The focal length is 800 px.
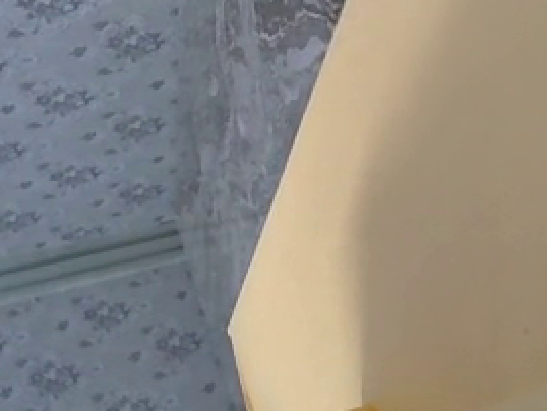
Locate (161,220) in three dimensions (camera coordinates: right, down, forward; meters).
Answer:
(-0.127, 0.016, 0.955)

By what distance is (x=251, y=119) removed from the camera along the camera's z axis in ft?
1.699

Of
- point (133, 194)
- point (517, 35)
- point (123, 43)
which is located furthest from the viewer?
point (133, 194)

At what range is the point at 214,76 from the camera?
592mm

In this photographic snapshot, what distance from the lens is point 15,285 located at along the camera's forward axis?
3.022 ft

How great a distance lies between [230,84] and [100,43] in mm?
195

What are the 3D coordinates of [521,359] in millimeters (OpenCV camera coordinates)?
(20, 12, 63)

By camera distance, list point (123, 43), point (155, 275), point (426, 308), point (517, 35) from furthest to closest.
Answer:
point (155, 275) > point (123, 43) > point (426, 308) > point (517, 35)

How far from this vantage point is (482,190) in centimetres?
6.5

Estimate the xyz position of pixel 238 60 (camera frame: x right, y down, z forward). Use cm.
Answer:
(-2.1, -9.4, 51.4)

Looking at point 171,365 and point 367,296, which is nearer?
point 367,296

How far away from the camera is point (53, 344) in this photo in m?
0.900

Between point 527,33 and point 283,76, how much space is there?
382 millimetres

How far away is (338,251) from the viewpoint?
0.326ft

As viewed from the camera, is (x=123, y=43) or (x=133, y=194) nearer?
(x=123, y=43)

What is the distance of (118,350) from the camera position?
903mm

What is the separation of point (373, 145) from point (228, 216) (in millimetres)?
568

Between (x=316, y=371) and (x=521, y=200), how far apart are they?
2.41 inches

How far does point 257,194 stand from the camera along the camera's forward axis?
54.8 cm

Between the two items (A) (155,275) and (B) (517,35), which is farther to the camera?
(A) (155,275)

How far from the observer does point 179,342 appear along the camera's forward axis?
911 mm

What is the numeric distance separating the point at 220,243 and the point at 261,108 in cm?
23.1
